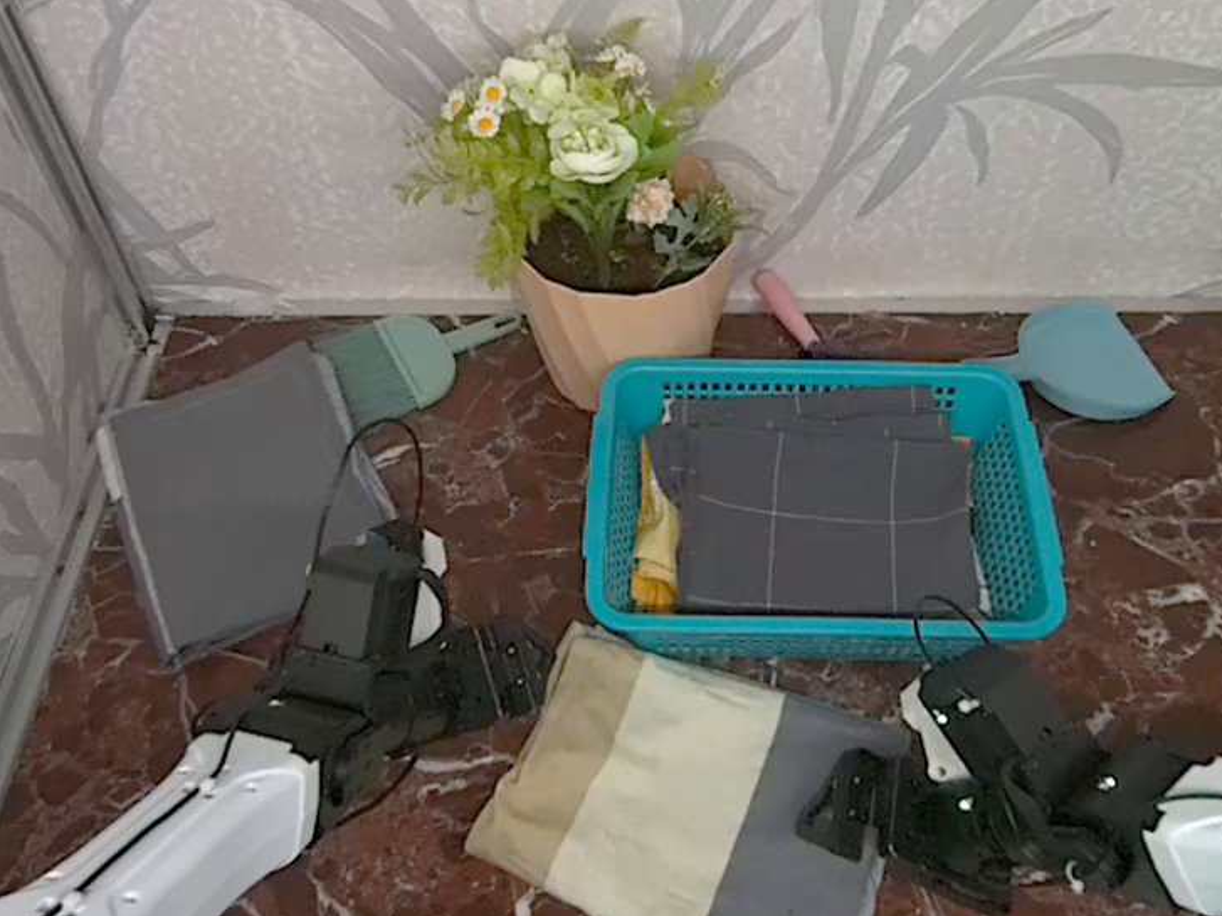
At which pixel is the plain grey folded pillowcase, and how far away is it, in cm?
(259, 456), 110.3 cm
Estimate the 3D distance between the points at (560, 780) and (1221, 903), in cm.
45.2
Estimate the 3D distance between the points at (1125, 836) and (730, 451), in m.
0.494
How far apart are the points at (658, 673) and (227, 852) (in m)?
0.439
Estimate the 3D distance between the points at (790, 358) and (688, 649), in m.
0.346
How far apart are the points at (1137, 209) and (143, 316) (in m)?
0.990
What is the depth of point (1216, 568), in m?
1.048
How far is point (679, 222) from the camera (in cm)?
106.2
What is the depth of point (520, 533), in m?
1.072
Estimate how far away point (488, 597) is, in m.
1.033
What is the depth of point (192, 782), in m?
0.574
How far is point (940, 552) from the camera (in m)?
0.999
